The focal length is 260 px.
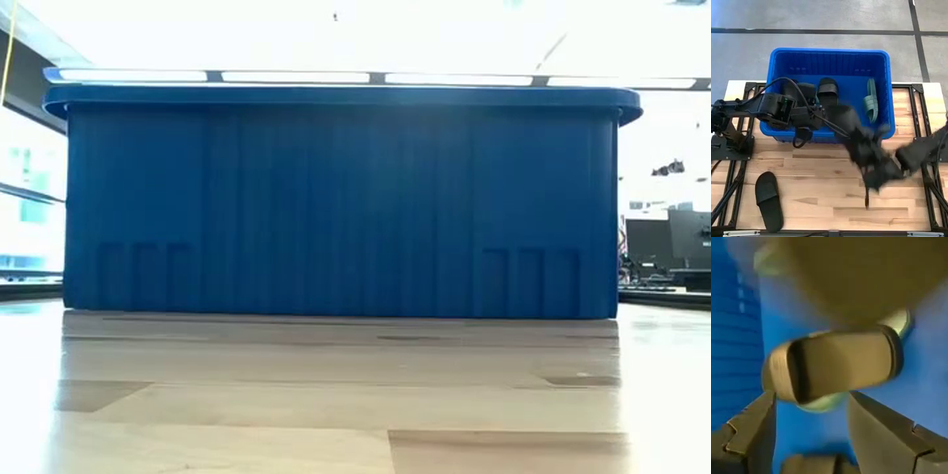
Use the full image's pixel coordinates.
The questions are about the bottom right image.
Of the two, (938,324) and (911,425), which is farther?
(938,324)

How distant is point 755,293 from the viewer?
1.853 ft

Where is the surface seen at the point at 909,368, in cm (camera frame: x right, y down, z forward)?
(12.1, 2.0, 41.6)

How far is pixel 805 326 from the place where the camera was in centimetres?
51.8

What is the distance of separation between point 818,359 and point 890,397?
0.425 ft

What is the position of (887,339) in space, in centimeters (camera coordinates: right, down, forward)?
(7.8, -2.2, 36.9)

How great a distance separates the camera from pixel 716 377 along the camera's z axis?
45.7 centimetres

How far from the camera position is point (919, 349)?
16.18 inches

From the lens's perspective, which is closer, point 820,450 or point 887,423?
point 887,423

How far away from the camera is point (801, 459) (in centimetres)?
48.6

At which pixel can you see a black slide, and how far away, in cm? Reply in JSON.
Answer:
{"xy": [836, 361], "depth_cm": 40.3}

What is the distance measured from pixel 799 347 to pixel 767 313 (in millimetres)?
186

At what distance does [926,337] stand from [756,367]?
1.085 feet

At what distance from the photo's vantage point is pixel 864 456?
0.299 ft

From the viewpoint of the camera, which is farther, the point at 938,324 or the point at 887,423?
the point at 938,324

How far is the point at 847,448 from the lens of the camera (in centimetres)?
46.4

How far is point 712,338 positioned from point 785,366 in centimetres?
16.7

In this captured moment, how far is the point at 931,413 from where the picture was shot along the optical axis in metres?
0.399
